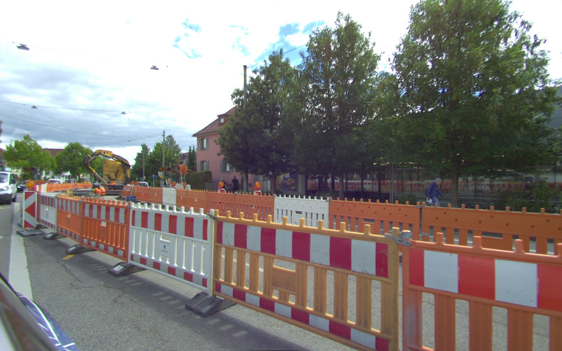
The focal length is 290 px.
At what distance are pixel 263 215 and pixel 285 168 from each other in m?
14.5

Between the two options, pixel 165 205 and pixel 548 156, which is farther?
pixel 165 205

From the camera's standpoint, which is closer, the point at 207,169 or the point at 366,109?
the point at 366,109

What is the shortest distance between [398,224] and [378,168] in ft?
26.9

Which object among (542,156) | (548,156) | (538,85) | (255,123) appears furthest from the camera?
(255,123)

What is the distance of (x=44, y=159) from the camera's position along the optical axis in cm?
6538

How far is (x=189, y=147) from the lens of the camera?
6870 cm

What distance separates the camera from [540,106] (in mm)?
11203

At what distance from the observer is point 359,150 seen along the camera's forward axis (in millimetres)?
14456

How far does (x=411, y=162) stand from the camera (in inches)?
522

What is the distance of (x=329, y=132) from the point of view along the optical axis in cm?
1481

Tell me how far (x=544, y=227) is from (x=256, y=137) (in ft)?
62.1

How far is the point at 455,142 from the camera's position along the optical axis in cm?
1241

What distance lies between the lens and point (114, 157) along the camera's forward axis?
2999 centimetres

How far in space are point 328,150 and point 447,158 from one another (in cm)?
533

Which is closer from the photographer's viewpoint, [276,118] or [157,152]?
[276,118]

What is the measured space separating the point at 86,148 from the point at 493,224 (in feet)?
287

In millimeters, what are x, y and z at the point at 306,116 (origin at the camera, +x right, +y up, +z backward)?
(1586, 2966, -15358)

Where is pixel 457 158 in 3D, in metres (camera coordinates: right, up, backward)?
(8.03, 0.67, -12.97)

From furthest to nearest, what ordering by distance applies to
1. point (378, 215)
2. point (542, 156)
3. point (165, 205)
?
point (165, 205)
point (542, 156)
point (378, 215)

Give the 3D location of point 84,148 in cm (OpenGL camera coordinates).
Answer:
(-4989, 651, -7574)

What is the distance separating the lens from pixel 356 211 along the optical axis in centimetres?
646

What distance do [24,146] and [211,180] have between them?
193 ft
